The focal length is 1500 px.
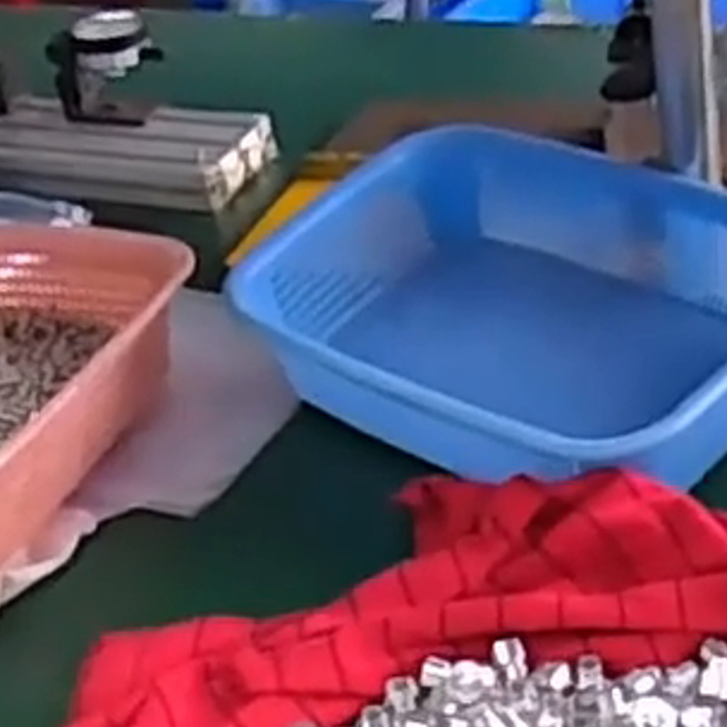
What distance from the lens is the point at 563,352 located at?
0.90 m

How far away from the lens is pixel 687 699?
58.8cm

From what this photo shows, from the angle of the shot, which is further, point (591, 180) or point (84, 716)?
point (591, 180)

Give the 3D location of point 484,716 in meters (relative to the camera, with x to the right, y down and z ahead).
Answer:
(0.048, 0.139, 0.588)

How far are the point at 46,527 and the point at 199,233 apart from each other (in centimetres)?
32.6

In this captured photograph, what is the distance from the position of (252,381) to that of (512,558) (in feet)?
0.80

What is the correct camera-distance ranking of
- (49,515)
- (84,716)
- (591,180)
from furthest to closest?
(591,180)
(49,515)
(84,716)

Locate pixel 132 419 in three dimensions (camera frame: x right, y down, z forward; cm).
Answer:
(-12.5, 3.1, 83.0)

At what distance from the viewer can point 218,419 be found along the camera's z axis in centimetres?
82.7

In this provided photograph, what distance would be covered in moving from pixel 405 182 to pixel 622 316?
15.4 centimetres

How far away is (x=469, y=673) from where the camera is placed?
0.61 m

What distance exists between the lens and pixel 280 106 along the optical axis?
3.636 feet

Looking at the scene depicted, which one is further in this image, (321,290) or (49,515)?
(321,290)

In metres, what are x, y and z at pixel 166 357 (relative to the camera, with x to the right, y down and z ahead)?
(-0.111, -0.003, 0.867)

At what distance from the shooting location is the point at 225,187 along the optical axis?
1043 mm

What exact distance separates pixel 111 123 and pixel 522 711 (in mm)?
674

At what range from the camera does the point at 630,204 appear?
2.724 ft

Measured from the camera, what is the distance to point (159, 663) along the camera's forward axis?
0.66 meters

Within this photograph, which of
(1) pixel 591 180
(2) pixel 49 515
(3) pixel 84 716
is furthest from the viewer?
(1) pixel 591 180

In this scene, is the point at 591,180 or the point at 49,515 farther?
the point at 591,180

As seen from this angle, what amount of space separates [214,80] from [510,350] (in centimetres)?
32.8

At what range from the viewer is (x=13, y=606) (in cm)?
73.5

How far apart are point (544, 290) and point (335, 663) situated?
0.34 metres
